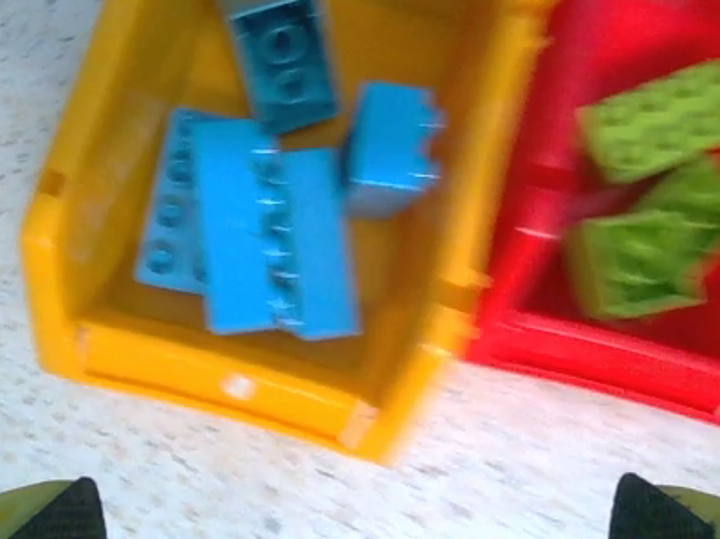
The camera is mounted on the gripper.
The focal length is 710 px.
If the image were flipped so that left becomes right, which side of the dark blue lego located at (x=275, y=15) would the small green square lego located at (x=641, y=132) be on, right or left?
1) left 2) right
1) left
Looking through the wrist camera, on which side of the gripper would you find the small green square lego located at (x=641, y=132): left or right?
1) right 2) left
1) right
